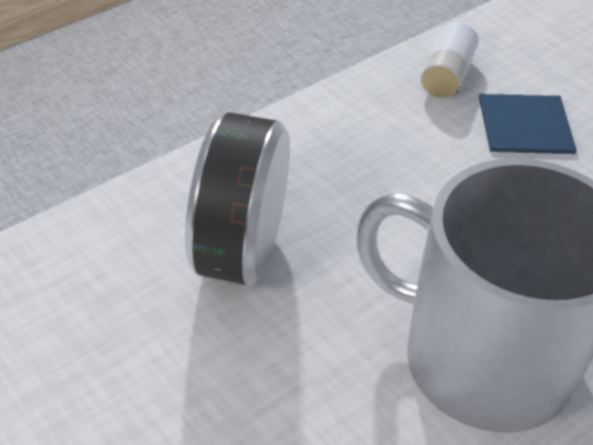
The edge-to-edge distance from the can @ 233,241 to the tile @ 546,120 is 0.138 m.
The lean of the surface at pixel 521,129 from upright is 90°.
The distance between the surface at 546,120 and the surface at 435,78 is 0.073 m.
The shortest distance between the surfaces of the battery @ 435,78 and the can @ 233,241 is 0.137 m.
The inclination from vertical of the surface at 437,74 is 0°.
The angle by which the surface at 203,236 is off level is 72°.
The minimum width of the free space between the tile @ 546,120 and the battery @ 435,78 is 0.013 m.
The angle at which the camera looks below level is 47°.
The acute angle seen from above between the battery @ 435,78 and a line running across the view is 70°.
